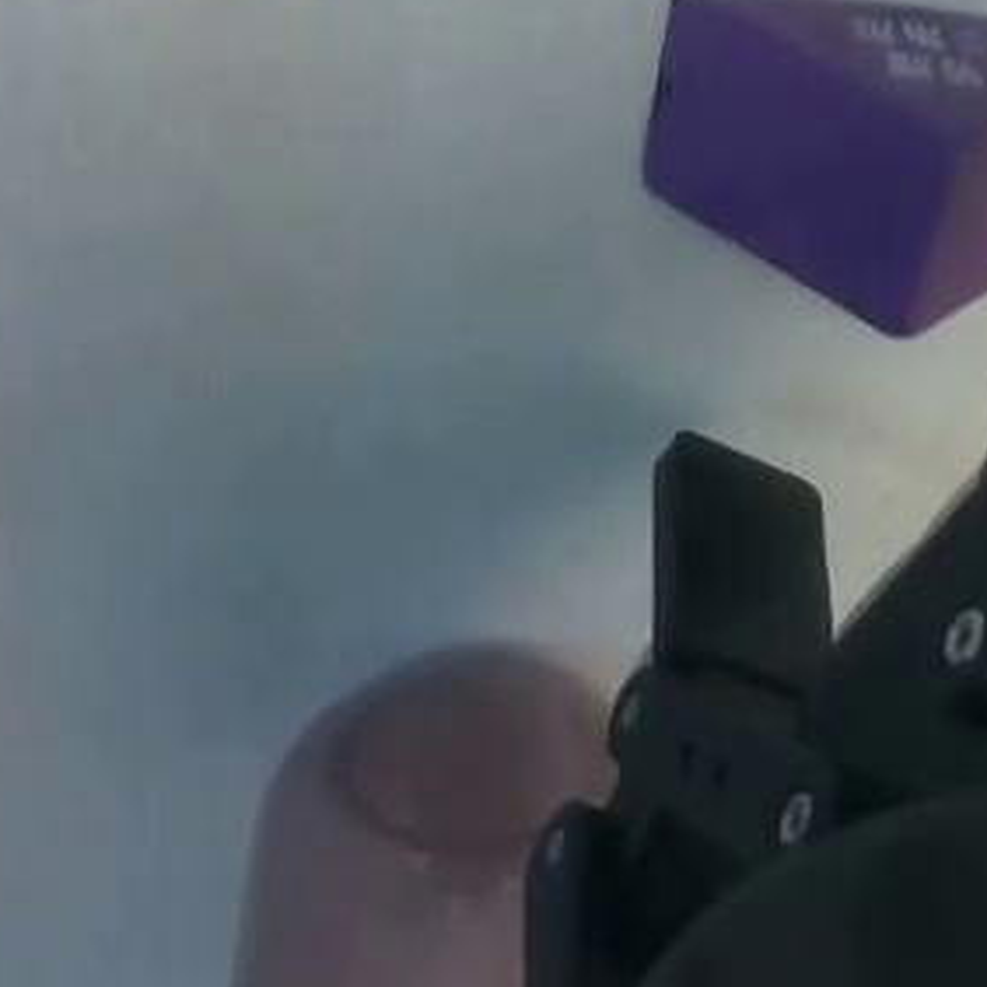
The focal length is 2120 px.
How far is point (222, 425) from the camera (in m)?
0.288
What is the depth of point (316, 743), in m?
0.318
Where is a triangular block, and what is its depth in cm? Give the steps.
Pixel: (883, 148)
Endpoints: (863, 318), (907, 10)
Apparent span = √((907 - 863)² + (318 - 10)²) = 311 px
Real span ≈ 3.6 cm
Depth = focal length · real span / apparent span = 2120 · 3.6 / 311 = 24.5 cm
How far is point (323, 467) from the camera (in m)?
0.294
